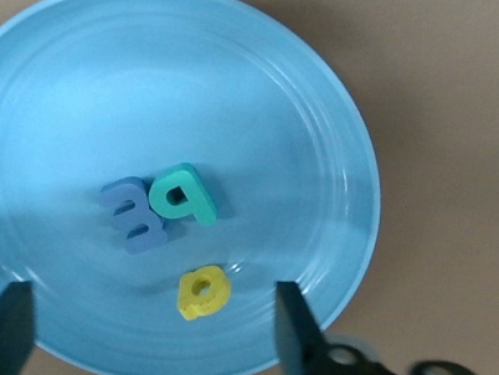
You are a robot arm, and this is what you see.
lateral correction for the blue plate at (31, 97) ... Left.
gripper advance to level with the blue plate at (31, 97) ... 60 mm.
